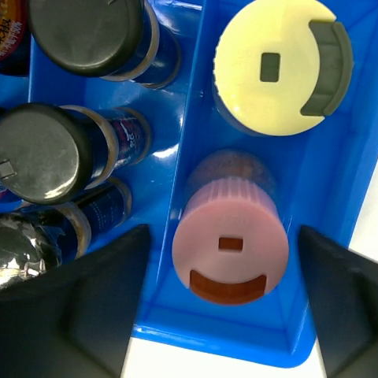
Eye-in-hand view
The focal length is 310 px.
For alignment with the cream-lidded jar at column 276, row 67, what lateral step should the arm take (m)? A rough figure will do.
Right by 0.02 m

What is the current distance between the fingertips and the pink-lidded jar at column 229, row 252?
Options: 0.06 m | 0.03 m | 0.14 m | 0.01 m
0.03 m

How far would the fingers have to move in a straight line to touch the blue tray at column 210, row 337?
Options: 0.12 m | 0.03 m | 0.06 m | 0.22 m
0.06 m

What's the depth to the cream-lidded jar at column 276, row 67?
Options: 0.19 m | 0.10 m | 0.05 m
0.10 m

